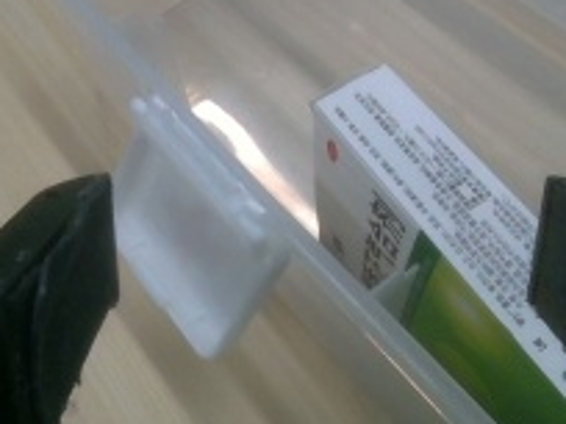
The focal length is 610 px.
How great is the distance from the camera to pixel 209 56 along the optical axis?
0.32m

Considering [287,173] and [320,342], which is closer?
[320,342]

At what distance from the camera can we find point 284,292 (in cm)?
25.2

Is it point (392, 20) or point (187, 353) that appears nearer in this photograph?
point (187, 353)

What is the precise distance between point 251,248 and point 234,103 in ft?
0.49

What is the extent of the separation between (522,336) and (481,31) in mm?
212

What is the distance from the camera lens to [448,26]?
317mm

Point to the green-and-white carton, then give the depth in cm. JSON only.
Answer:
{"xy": [417, 253], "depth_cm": 17.2}

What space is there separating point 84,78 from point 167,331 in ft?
0.48

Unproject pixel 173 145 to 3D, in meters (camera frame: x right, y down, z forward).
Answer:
(-0.032, -0.020, 0.176)

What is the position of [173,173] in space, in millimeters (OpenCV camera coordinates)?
(-34, -12, 188)

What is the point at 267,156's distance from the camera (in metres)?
0.29

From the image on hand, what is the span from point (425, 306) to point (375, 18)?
194 mm

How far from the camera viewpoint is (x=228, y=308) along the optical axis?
0.622 ft

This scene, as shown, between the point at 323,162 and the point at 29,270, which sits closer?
the point at 29,270

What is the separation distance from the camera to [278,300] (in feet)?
0.84

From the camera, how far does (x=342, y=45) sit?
31.5 centimetres

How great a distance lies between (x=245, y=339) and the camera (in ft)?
0.82
